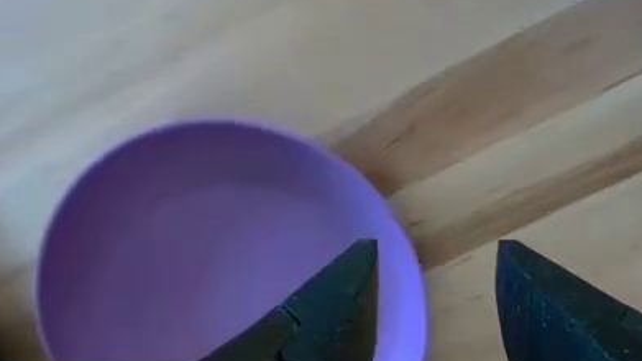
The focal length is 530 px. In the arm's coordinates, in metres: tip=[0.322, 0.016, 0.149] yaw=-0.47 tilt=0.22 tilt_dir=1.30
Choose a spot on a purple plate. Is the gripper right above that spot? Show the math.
Purple plate: at (197, 258)
Spot straight below the gripper: (431, 166)
Offset right in the picture: about -0.123 m
Offset up in the picture: about -0.049 m
Picture right, in the arm's axes = (cos(yaw), sin(yaw)) = (cos(-0.47), sin(-0.47)) = (0.892, -0.453)
Picture up, in the arm's axes = (-sin(yaw), cos(yaw)) = (0.453, 0.892)
Move = offset right * picture right + offset up * picture up = -0.123 * (0.892, -0.453) + (-0.049) * (0.453, 0.892) = (-0.132, 0.012) m
Goal = tip + move = (0.322, 0.016) + (-0.132, 0.012) = (0.190, 0.028) m
Length of the move = sqrt((-0.132)^2 + 0.012^2) = 0.133 m
Lined up (within 0.02 m)? 0.133 >= 0.02, so no
